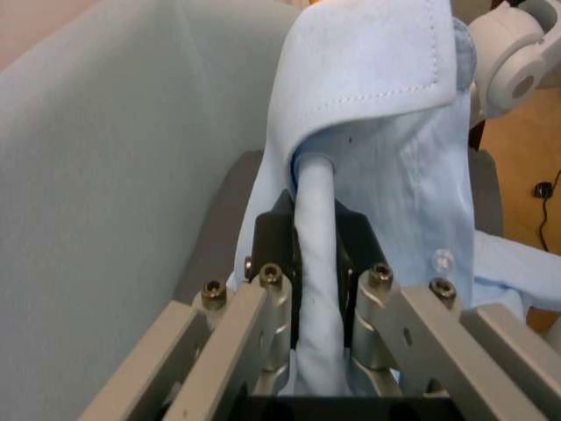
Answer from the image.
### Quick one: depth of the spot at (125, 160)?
514 mm from the camera.

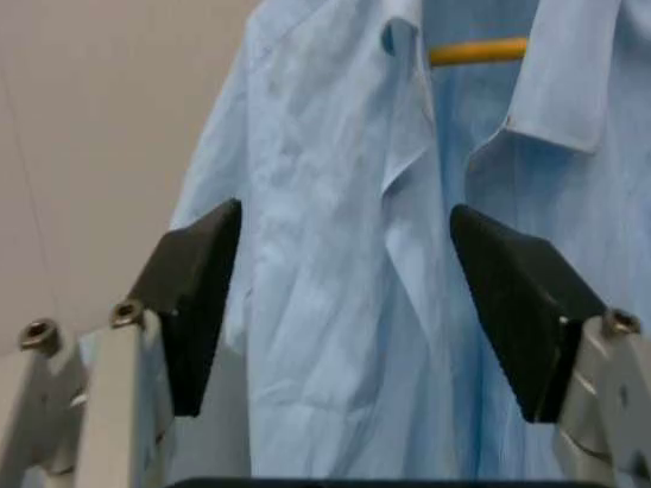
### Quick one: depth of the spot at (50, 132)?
514 mm from the camera.

